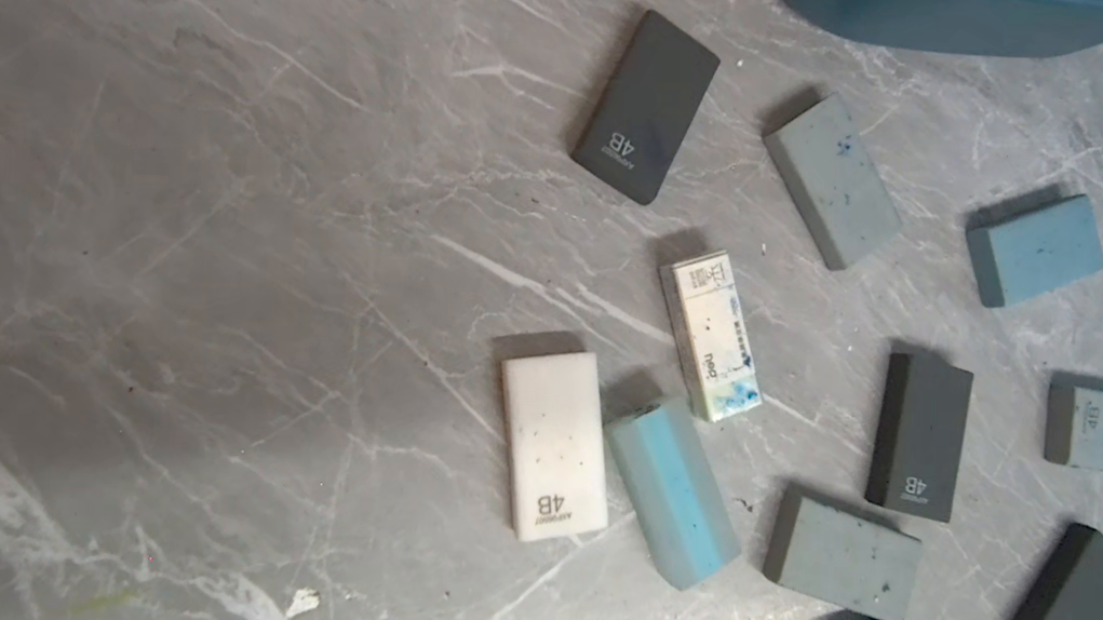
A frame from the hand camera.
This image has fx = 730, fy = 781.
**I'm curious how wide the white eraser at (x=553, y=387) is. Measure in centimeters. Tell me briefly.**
Probably around 2.4 cm.

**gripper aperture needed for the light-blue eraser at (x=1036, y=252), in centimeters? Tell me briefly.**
Roughly 2.5 cm.

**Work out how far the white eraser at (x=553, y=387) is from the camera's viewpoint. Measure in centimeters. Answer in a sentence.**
It's about 18.9 cm away.

